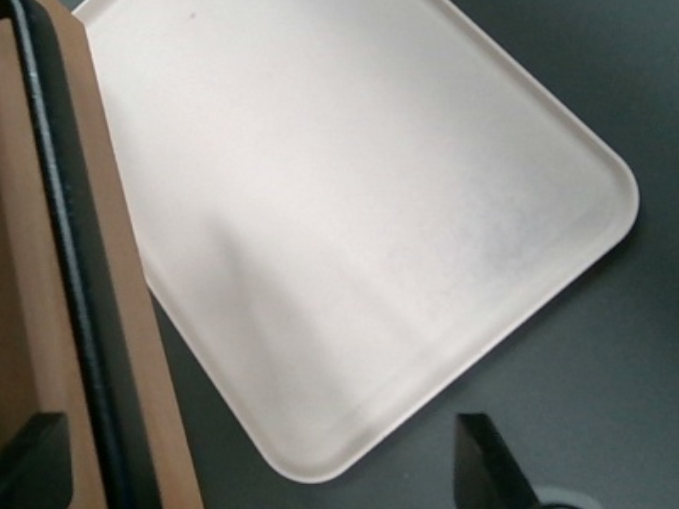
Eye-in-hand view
### Is the handle at pixel (60, 218) more in the foreground than the surface at (661, 151)?
Yes.

### The surface at (426, 370) from the surface at (661, 151), distance (cm)? Tell me briefly.
Best guess: 19.0 centimetres.

### how far away is the surface at (396, 296) from the camera in this shot
(Unit: cm) Tell me briefly.
About 40.9 centimetres from the camera.

### How far is the surface at (564, 238) from where the picture was taken (cm)? Tell me briefly.
39.7 centimetres or so.

### How far from the camera would you say the surface at (644, 448) is (cm)? Tell me briefly.
Around 37.3 centimetres.

### what is distance of the surface at (328, 358) to the camera
(Unit: cm) Tell me briefly.
Looks like 41.0 centimetres.

### I'd like the distance from the camera to the surface at (426, 370). (Unit: cm) Tell me briefly.
About 39.9 centimetres from the camera.

